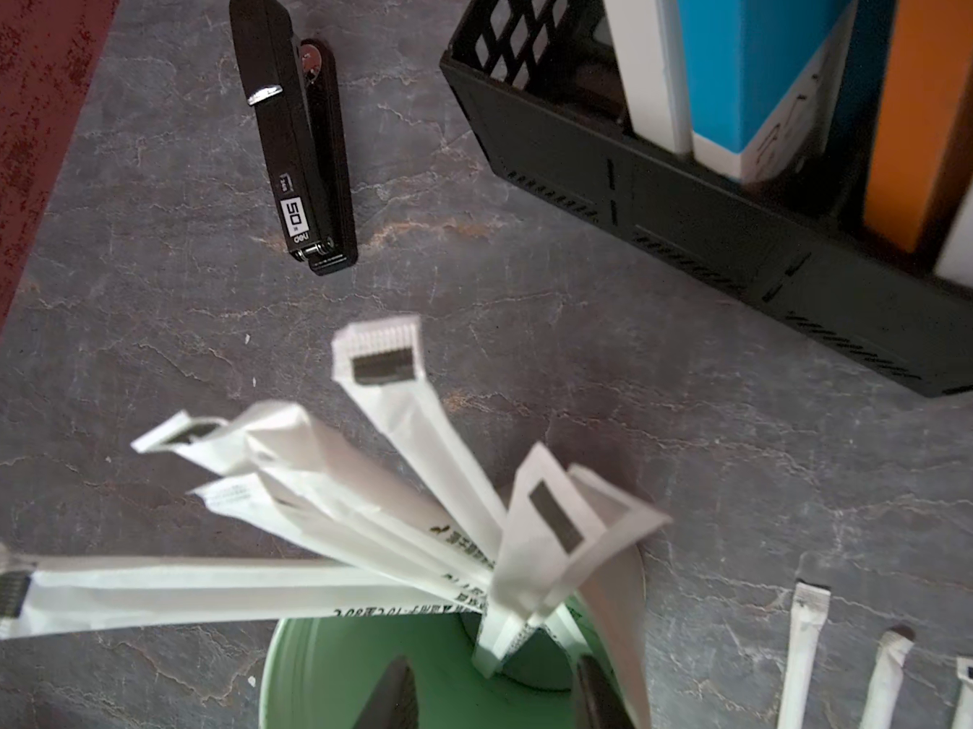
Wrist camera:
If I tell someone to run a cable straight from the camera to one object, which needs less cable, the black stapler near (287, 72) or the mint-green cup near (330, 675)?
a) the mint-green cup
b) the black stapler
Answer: a) the mint-green cup
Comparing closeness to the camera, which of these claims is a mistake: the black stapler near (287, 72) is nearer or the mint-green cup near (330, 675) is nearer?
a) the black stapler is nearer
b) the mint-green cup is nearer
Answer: a) the black stapler is nearer
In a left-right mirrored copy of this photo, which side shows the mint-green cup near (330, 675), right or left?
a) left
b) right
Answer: b) right
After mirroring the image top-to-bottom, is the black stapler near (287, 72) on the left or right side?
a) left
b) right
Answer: a) left
